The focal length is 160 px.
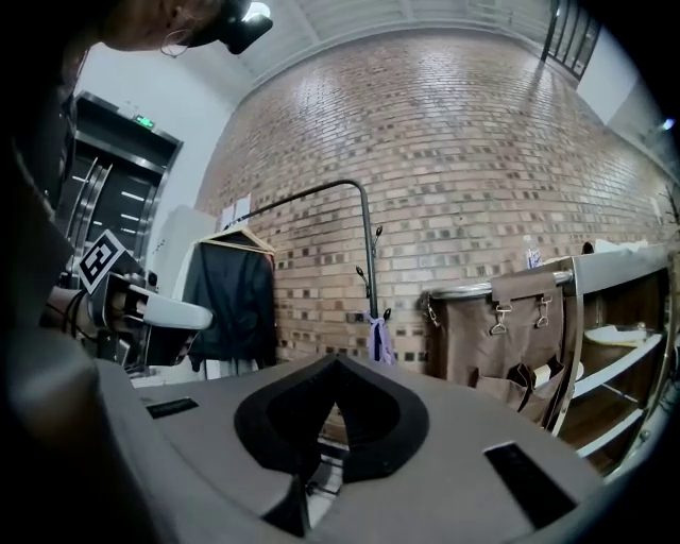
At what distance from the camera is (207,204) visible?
1.61 metres

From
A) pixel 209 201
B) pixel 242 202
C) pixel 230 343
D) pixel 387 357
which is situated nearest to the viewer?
pixel 387 357

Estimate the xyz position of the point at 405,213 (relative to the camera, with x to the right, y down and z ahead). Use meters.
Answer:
(0.330, -0.296, 0.752)

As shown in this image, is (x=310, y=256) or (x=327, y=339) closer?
(x=327, y=339)

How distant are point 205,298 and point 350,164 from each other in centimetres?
113.0

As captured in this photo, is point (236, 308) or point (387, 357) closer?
point (387, 357)

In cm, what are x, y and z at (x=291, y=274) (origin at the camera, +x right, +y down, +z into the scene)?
(-29.3, 1.8, 95.8)

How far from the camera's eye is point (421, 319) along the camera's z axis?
0.67 meters

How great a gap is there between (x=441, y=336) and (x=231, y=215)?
1768mm

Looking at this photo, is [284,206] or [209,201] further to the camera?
[209,201]

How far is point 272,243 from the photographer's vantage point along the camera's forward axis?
1054 millimetres

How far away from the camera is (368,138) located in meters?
0.89

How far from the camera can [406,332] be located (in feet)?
2.25

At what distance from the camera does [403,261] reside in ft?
2.40

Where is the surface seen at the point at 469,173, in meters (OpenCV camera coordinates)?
(0.690, -0.523, 0.643)

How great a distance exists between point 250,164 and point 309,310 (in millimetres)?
1596

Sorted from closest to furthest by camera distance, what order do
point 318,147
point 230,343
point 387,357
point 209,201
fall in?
point 387,357 → point 230,343 → point 318,147 → point 209,201

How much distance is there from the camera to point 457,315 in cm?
30.4

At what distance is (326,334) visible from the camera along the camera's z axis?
0.83m

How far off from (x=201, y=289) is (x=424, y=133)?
1560 millimetres

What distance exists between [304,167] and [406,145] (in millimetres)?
712

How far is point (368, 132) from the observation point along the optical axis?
89.4 centimetres

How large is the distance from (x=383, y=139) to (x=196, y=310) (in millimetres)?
1218
